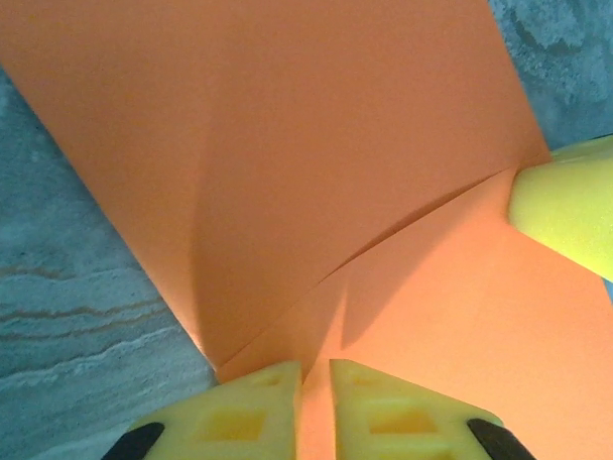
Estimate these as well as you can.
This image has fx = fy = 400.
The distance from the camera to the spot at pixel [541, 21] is 12.0 centimetres.
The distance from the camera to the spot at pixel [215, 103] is 7.5 centimetres.
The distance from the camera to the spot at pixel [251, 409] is 7.0 centimetres.
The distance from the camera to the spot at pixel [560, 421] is 14.9 centimetres.
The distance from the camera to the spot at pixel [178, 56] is 7.1 centimetres.
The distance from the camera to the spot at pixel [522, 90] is 11.7 centimetres.
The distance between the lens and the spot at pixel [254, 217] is 8.3 centimetres.
